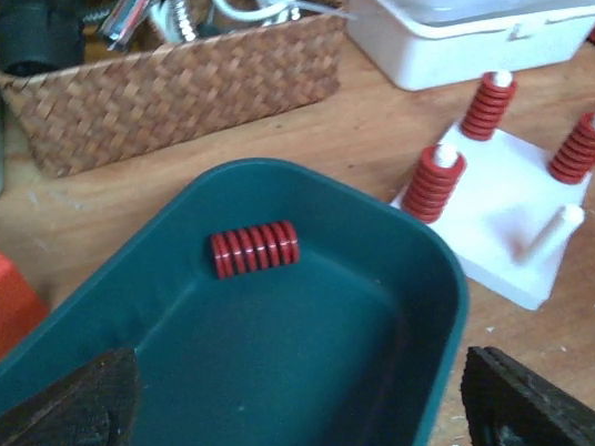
Question: lateral offset of the small red spring at column 262, row 246 from the end effector's fingertips. (in cm) A rough figure will do. Return JSON. Use signs: + is right.
Answer: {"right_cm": -2}

Question: lateral offset of the large red spring at column 496, row 89 from the end effector's fingertips. (in cm) A rough figure will do. Return JSON. Positive means right.
Answer: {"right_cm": 16}

Question: Please state the horizontal and vertical adjustment that aligns the gripper's axis with the teal tray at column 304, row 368. (in cm) A rough figure will do. Return JSON. Use signs: + is right and down.
Answer: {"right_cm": 0, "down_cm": 12}

Question: How much farther forward along the tool axis is the teal tray than the fingertips, in cm? A rough figure will do. Return JSON.
Answer: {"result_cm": 11}

